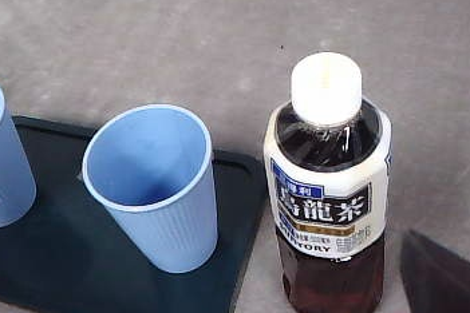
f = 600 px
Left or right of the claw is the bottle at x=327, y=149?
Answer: right
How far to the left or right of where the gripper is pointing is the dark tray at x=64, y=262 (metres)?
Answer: left by 0.094 metres
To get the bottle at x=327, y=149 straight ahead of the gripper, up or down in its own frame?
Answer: down
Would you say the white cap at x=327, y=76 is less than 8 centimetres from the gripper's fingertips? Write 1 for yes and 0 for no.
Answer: 0
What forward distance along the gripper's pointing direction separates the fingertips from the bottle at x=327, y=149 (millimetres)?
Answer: 144 millimetres
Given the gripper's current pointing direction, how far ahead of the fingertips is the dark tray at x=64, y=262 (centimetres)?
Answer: 27.5 centimetres
